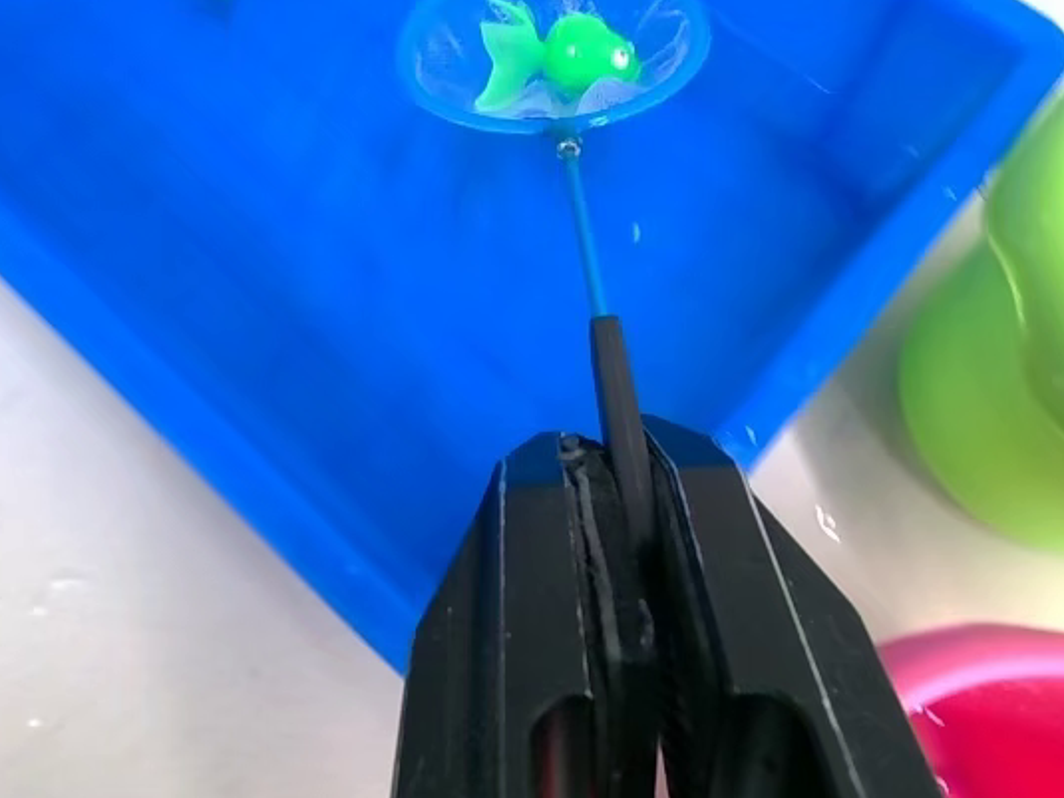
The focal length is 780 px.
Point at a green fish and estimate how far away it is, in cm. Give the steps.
Position in the image: (579, 54)
Edge pixels: (487, 54), (640, 66)
Size in the image = √((640 − 487)² + (66 − 54)²) = 153 px
Actual size ≈ 3.4 cm
Distance from the camera = focal length × actual size / size in the image = 780 × 3.4 / 153 = 17.3 cm
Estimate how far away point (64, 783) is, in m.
0.185
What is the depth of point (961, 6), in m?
0.175
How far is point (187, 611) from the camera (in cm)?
19.9
